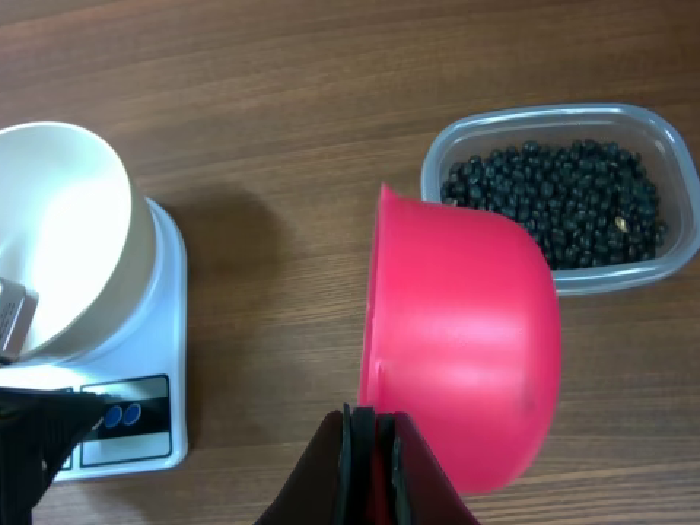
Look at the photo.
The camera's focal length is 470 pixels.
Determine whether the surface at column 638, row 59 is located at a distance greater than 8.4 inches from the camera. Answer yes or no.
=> yes
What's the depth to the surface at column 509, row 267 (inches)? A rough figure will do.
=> about 5 inches
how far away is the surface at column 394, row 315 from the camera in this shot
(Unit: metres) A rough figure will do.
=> about 0.11 metres
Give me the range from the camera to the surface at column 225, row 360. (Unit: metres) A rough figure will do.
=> about 0.36 metres
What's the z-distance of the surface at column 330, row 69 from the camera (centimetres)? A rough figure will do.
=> about 44 centimetres
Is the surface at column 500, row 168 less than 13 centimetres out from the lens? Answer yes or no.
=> no
